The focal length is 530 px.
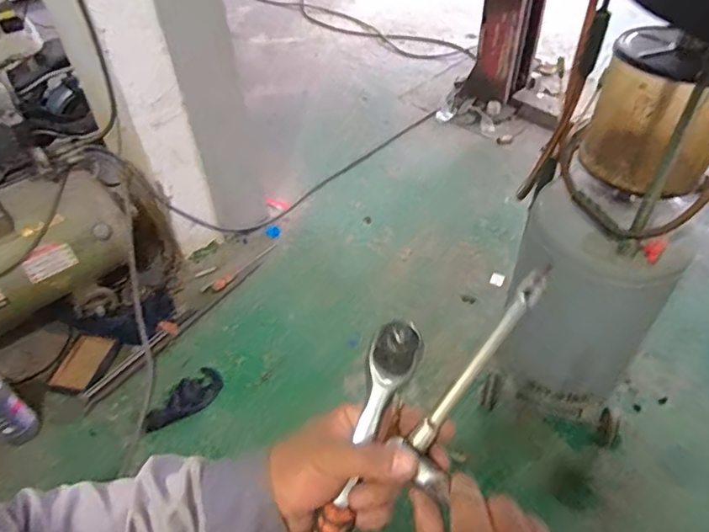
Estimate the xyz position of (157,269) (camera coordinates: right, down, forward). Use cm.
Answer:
(-76.6, 1.5, 206.0)

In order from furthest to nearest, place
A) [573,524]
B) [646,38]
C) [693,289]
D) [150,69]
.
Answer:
[693,289], [150,69], [573,524], [646,38]

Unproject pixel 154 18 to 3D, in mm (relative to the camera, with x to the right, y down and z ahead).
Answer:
(-588, -726, 1557)

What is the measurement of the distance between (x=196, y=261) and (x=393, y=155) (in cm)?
112.6

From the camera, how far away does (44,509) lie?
0.383 m

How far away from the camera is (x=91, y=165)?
1.778 m

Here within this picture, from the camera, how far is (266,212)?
220.1 centimetres

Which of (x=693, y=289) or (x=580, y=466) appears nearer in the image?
(x=580, y=466)

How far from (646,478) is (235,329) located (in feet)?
4.439

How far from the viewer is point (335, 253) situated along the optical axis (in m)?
2.104

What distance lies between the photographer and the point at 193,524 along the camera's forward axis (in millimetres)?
370

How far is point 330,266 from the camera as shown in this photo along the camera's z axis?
205.1 centimetres

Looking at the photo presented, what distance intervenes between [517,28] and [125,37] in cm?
183.2

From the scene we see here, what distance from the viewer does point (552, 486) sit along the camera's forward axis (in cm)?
149.1

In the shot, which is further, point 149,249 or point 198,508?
point 149,249

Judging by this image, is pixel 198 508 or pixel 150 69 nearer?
pixel 198 508

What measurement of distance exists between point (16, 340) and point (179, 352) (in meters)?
0.633

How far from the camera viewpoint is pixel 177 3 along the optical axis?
1.570m

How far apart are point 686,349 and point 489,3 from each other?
1.831 metres

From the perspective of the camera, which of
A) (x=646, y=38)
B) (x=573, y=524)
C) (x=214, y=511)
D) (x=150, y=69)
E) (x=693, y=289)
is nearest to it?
(x=214, y=511)

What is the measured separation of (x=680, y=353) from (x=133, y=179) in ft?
6.683

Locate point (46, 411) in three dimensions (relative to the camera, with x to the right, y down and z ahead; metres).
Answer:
(-1.001, 0.472, 1.724)

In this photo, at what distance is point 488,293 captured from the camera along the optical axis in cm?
204.4
